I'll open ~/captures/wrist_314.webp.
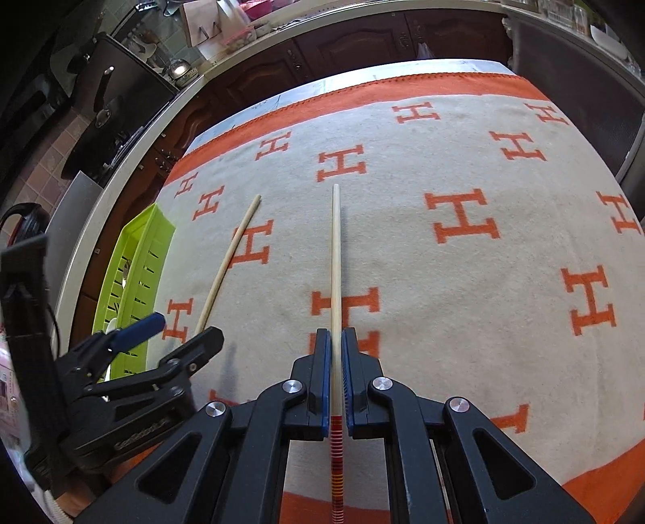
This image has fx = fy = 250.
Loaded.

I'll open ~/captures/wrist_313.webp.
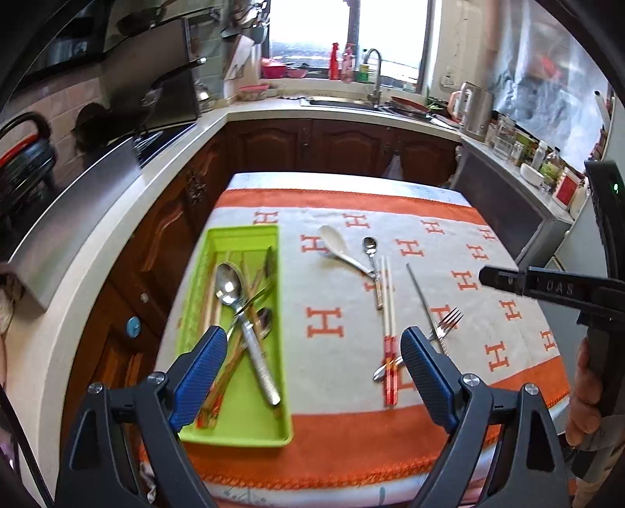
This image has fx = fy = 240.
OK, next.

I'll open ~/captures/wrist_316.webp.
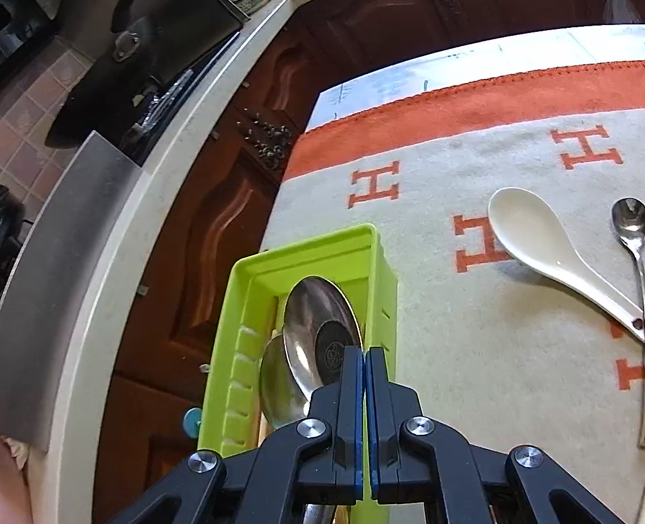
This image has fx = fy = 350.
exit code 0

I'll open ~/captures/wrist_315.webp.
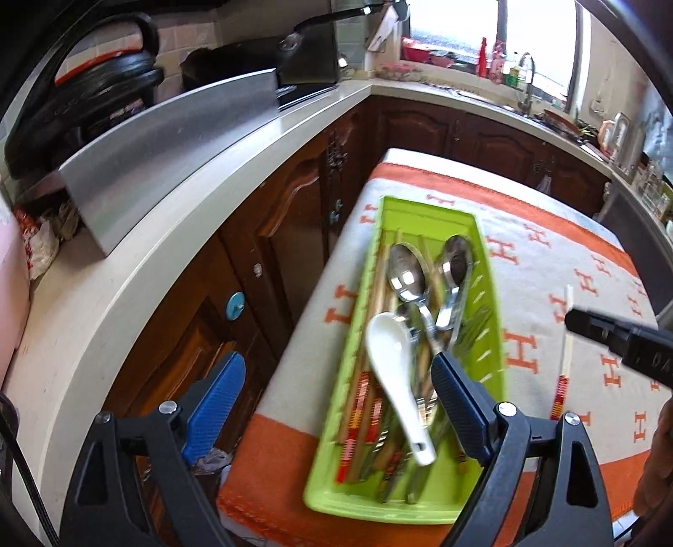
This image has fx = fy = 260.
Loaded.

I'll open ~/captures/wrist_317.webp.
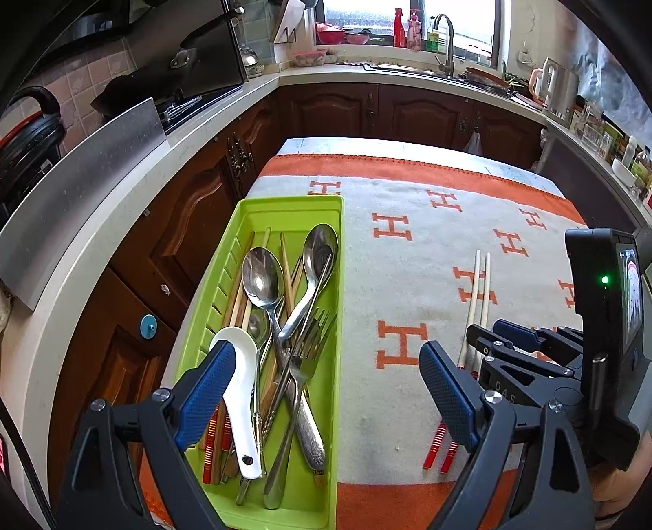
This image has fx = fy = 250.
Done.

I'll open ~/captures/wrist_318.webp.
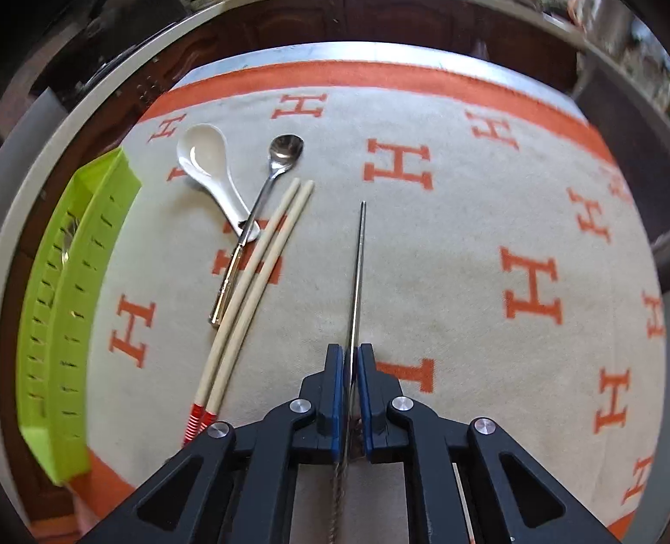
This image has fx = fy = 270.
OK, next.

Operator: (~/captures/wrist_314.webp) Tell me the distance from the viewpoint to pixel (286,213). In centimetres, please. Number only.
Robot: 21.2
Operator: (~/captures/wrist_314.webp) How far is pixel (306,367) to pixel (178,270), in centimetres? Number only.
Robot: 23.2
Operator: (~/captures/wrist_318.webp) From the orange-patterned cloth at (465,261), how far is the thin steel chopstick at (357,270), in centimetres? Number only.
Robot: 6.3
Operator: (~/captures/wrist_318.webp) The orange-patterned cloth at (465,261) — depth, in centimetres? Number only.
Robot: 13.8
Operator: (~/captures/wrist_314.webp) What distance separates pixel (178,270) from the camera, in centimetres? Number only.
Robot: 24.3
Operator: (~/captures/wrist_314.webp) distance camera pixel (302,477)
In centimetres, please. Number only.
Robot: 11.9
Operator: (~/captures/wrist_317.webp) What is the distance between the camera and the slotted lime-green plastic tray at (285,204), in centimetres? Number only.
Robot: 26.9
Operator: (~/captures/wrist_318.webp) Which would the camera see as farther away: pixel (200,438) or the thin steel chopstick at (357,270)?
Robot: thin steel chopstick at (357,270)
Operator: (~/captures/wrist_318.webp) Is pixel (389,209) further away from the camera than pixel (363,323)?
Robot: yes
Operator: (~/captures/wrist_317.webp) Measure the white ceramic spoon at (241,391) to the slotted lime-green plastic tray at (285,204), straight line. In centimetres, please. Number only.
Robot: 19.6
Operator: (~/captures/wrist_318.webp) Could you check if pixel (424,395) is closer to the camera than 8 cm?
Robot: no
